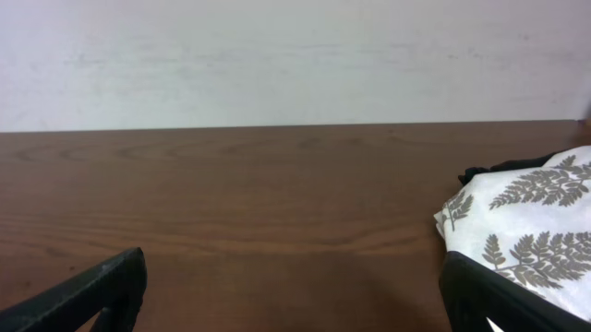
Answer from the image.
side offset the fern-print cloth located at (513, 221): Right 18.7 cm
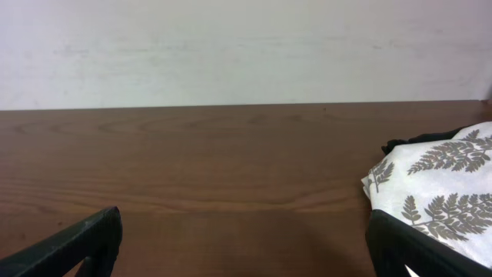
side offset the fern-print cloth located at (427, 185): Right 18.7 cm
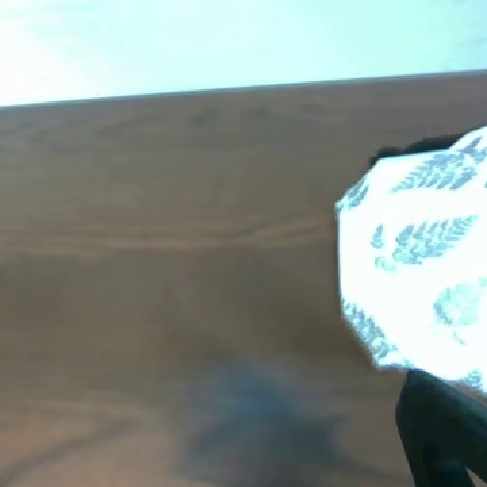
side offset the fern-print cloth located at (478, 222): Right 23.3 cm
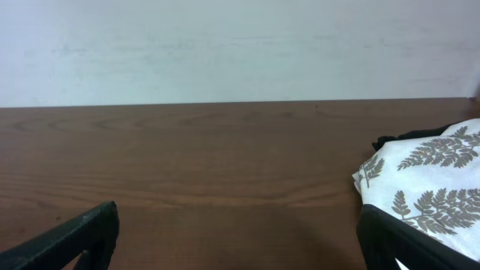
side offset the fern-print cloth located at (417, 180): Right 18.7 cm
